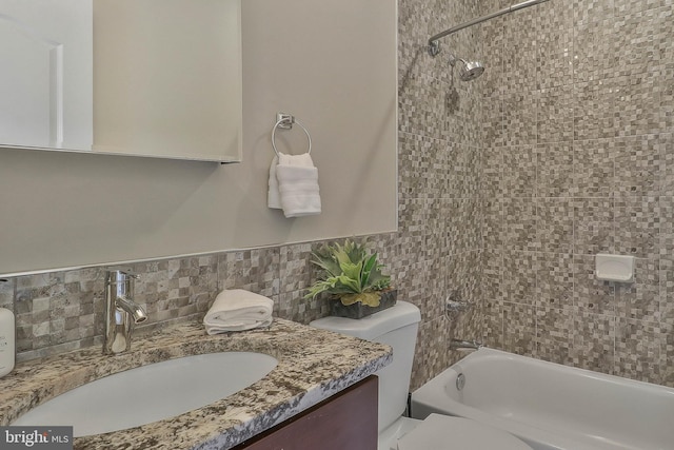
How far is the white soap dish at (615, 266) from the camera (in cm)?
202.5
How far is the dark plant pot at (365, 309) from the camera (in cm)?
141.2
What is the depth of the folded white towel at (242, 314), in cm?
105.4
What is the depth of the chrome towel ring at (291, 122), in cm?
135.0
